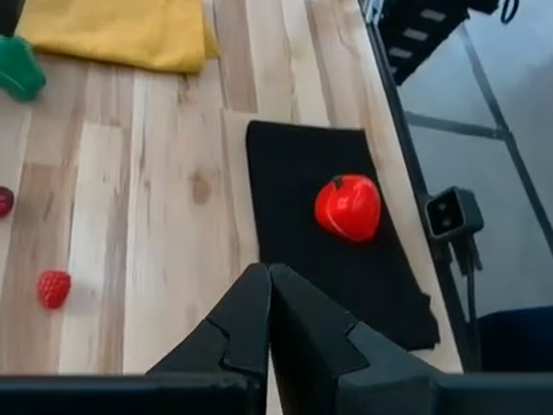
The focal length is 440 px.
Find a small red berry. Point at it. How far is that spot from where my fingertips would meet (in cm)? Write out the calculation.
Where the fingertips would meet: pixel (275, 287), depth ≈ 11.0 cm
Small red berry: pixel (55, 280), depth ≈ 31.5 cm
Ahead = object depth - fingertip depth = 31.5 - 11.0 = 20.5 cm
Right of the fingertips ≈ -13.8 cm
Down from the fingertips ≈ 3.1 cm
Straight-line distance = √(ahead² + right² + down²) = √(20.5² + (-13.8)² + 3.1²) = 24.9 cm
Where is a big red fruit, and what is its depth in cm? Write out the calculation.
Pixel: (348, 198)
Edges: (314, 208), (380, 208)
Size in pixels = 380 - 314 = 66 px
True size ≈ 5.9 cm
Distance = focal length × true size / size in pixels = 440 × 5.9 / 66 = 39.3 cm
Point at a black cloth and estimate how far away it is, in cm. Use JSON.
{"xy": [301, 156], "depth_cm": 45.3}
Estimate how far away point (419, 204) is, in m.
0.492
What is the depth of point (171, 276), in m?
0.365
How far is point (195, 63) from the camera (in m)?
0.465
